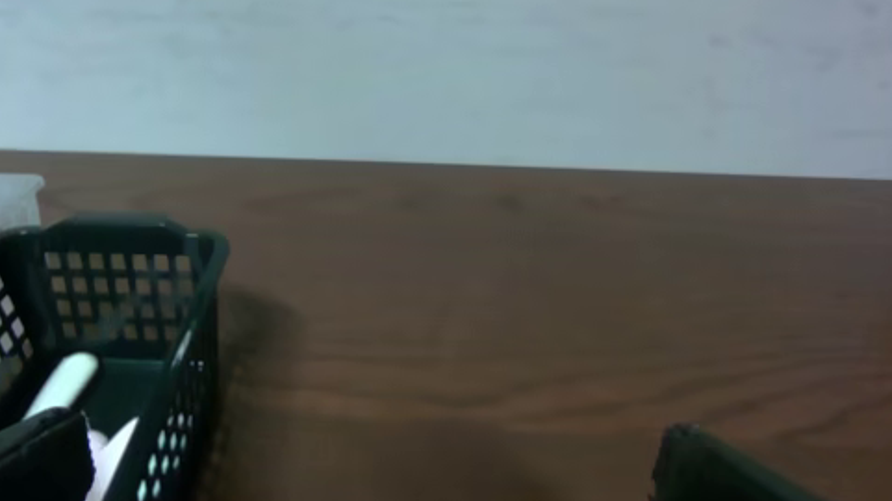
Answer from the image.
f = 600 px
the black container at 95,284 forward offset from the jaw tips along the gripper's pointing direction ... 8.9 inches
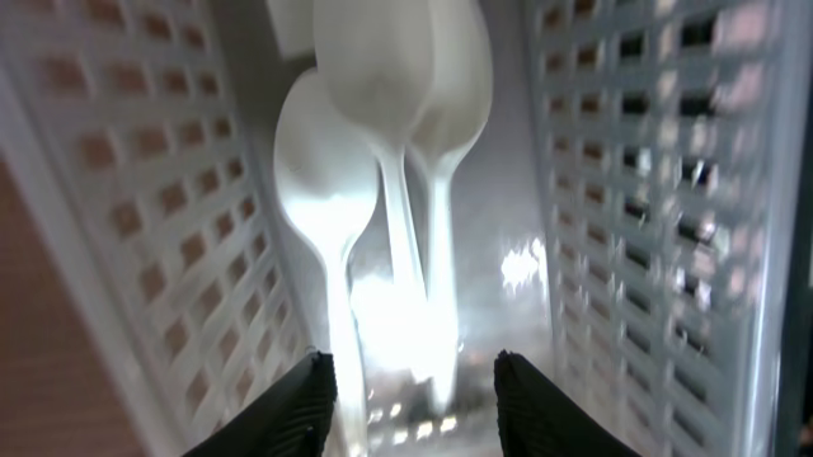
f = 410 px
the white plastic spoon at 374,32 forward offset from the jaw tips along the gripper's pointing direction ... 3.0 inches
